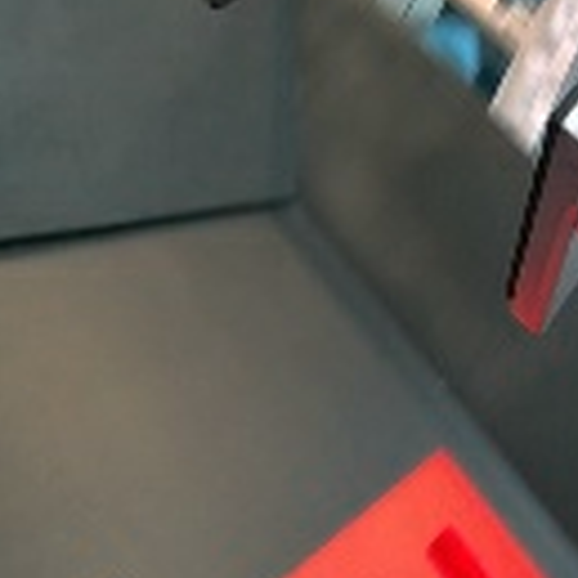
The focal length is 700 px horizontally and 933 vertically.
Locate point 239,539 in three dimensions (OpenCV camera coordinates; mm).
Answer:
(-25, 96, 367)

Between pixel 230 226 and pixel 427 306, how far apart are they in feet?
0.53

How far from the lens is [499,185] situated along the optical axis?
528mm

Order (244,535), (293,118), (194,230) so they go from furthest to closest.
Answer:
(293,118), (194,230), (244,535)

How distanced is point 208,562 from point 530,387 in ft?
0.91

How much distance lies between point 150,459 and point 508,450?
0.916ft

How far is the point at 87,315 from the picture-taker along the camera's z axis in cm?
41.4

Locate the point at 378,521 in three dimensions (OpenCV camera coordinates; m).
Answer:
(0.045, 0.086, 0.345)

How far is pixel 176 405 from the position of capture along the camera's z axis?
405mm

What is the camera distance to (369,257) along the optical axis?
0.58 m

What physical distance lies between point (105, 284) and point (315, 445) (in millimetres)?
149

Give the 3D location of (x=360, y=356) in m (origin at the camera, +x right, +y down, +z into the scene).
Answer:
(0.054, 0.037, 0.522)

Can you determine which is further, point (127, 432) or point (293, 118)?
point (293, 118)

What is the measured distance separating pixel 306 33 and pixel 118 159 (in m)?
0.22

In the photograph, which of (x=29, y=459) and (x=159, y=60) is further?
(x=159, y=60)

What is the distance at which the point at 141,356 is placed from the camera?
415 millimetres

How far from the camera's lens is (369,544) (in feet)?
1.09

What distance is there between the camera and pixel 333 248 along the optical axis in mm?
597

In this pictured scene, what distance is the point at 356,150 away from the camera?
0.59 metres

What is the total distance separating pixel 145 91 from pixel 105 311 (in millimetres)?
135

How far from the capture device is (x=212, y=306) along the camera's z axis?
474mm

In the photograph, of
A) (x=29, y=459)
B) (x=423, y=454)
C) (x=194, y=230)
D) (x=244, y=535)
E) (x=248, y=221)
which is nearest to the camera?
(x=29, y=459)

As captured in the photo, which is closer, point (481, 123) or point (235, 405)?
point (235, 405)
